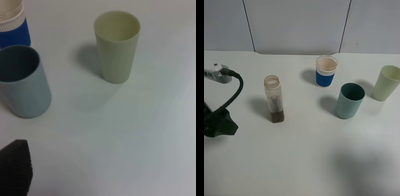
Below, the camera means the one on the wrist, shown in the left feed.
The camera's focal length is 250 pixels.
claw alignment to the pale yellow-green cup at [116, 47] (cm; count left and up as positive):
1.2, 0.7
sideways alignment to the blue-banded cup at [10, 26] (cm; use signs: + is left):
19.2
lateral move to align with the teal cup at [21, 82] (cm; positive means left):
13.4
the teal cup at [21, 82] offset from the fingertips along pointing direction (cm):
20.4
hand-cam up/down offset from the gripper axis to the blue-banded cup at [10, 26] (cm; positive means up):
2.7
